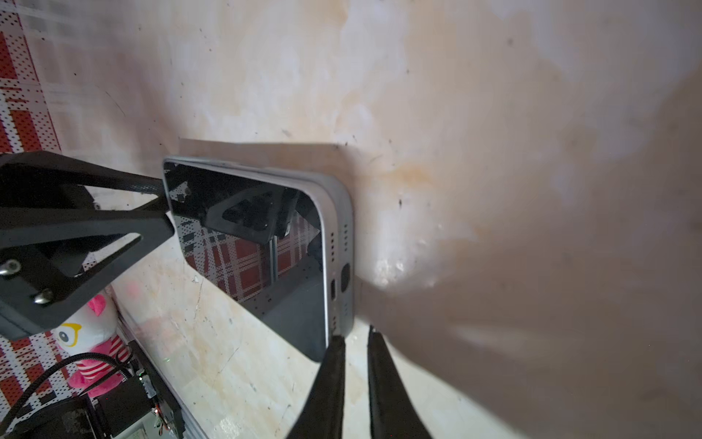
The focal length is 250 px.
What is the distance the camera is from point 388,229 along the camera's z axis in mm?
87

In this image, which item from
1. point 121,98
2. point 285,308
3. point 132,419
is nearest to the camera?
point 285,308

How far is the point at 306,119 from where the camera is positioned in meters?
0.09

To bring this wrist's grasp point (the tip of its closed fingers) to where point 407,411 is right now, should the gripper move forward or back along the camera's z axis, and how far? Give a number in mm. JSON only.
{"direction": "back", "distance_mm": 34}

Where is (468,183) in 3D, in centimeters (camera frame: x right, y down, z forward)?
(3.1, -0.8, 6.8)

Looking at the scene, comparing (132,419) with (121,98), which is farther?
(132,419)

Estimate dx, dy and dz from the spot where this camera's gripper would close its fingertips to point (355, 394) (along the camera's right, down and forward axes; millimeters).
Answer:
(1, 33, 27)

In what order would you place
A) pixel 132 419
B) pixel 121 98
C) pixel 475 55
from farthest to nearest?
pixel 132 419, pixel 121 98, pixel 475 55

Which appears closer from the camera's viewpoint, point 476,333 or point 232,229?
point 476,333

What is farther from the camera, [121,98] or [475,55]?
[121,98]

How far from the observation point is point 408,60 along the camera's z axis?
68mm

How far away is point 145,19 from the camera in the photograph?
148 millimetres

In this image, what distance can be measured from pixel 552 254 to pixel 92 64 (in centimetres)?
36.6

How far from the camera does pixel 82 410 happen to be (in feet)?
1.12

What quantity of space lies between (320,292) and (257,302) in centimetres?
5.1

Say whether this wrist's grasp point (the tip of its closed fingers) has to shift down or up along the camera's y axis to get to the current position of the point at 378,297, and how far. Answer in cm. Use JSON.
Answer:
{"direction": "up", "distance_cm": 1.9}

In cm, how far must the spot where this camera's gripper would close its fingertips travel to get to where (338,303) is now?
1.9

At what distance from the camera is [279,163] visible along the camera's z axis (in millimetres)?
109

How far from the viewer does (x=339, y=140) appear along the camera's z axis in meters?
0.09

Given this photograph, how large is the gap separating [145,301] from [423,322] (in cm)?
41.1

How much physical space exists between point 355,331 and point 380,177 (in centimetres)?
6.7

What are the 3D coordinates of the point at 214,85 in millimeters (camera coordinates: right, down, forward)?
(-71, -61, 123)

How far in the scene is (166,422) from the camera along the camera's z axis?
397 millimetres

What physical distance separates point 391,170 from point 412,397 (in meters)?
0.09

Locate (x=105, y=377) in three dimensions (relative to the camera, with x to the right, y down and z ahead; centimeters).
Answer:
(-42.8, 26.0, 41.8)

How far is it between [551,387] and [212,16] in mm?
183

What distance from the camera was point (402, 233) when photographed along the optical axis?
0.08m
